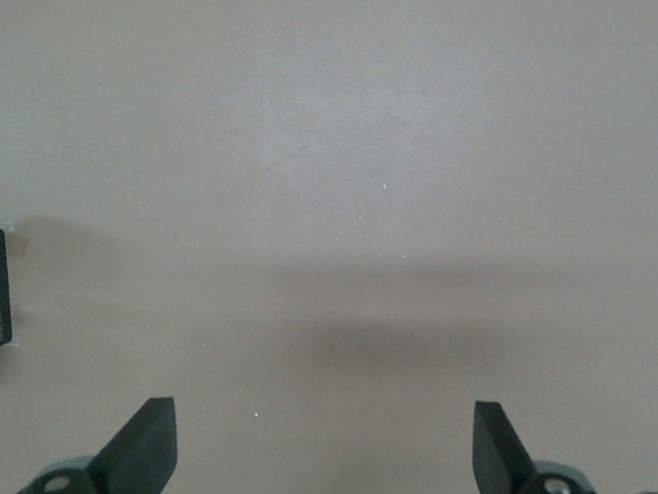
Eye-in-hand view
Given pixel (293, 220) and pixel (92, 471), return the one farther from the camera.
Pixel (293, 220).
What is the depth value of pixel (359, 315)?
566 mm.
Camera-to-pixel (637, 220) range?
522 mm.
Work out how far pixel (637, 220) is from pixel (359, 315).
320 mm.
Depth reading at pixel (463, 200)?
537 mm.
How long would a straight line from pixel (293, 220) to pixel (463, 200) be?
186 mm.
